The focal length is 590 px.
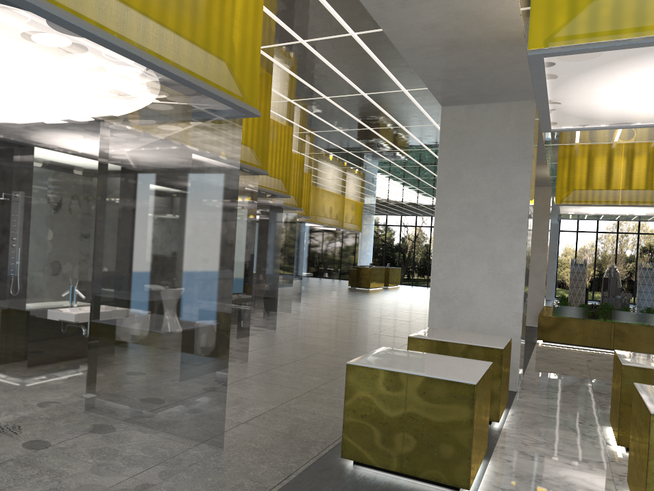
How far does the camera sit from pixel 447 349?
30.4ft

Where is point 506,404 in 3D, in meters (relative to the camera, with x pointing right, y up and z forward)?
(2.75, -2.53, 10.27)

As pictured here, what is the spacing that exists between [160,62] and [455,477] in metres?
4.88

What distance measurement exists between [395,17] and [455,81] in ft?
10.4

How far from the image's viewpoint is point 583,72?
617 cm

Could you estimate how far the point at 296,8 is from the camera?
8801 millimetres

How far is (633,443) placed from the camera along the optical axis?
6827mm

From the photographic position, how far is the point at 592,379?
14094 millimetres

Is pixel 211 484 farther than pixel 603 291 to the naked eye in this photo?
No

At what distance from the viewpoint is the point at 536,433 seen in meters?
9.06

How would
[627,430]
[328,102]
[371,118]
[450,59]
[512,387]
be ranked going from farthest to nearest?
[371,118], [328,102], [512,387], [450,59], [627,430]

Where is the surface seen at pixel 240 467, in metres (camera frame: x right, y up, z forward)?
(-0.92, -2.36, 6.16)

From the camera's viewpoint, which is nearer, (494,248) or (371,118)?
(494,248)

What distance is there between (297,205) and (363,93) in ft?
28.5

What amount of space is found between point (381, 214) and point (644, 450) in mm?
46623

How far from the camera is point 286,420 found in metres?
8.15

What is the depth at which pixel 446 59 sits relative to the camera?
956 centimetres

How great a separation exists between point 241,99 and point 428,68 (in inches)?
178

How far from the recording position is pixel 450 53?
9306mm

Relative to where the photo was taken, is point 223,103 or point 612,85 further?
point 612,85

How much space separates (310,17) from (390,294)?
30096 millimetres

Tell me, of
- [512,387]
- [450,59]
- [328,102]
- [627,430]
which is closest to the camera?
[627,430]

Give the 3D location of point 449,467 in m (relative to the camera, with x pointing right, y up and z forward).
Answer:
(1.16, -2.21, 6.27)
